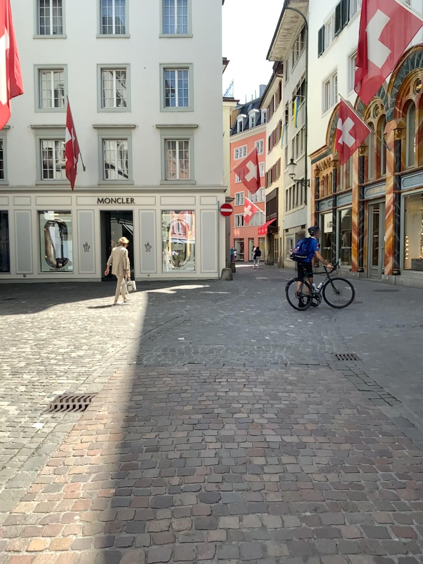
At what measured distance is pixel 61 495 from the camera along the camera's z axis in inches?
105

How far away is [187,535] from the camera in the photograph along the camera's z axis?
2297 millimetres

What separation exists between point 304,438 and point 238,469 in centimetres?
69

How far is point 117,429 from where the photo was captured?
3.62 m

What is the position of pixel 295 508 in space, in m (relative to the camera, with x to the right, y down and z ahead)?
(0.44, 1.22, 2.51)

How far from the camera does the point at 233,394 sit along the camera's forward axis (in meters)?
4.41

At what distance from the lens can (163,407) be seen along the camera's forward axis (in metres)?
4.08

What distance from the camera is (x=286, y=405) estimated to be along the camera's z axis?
409 cm

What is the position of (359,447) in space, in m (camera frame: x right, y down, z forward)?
(1.02, 1.16, 3.28)

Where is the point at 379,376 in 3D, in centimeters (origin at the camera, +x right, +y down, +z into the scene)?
(173, 100, 490)

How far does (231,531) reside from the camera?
7.61ft

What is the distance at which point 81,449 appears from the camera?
3.27 metres

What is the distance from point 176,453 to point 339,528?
1207mm

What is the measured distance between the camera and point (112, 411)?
4.00m
